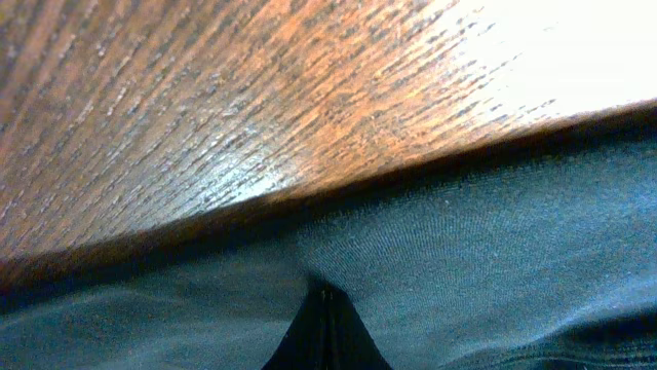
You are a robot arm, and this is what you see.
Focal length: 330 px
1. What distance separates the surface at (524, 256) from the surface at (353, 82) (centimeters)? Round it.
6
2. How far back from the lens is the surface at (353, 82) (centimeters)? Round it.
5
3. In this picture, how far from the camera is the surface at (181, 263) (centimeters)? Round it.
8
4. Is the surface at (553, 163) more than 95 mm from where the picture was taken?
no
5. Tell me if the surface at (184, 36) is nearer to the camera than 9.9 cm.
yes
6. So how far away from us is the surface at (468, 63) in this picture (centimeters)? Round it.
5
